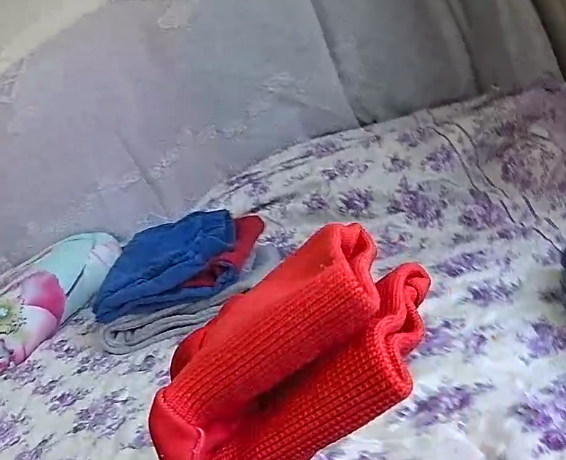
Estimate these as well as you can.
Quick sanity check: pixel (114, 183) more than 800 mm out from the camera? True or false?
True.
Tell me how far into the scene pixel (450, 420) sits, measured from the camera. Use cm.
24.1 cm.
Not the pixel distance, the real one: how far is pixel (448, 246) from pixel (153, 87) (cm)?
65.9 cm.
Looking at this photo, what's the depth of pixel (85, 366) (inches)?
21.1 in.
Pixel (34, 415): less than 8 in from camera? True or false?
False.
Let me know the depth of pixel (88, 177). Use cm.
95.5 cm.
